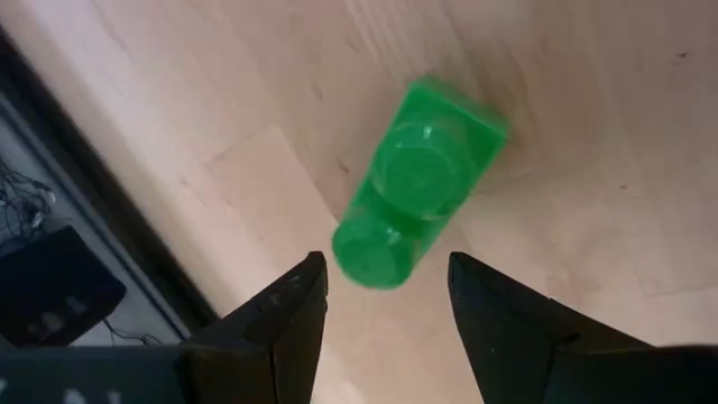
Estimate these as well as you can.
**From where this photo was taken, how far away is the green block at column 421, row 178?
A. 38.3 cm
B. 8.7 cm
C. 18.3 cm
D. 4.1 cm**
B

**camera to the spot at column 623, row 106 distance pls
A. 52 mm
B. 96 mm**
B

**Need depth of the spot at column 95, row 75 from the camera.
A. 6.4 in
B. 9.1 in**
A

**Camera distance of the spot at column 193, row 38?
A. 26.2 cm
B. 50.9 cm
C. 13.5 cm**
C

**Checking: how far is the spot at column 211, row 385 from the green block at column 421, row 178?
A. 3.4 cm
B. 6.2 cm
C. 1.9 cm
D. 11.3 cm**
B

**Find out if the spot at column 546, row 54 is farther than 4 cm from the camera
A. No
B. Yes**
B

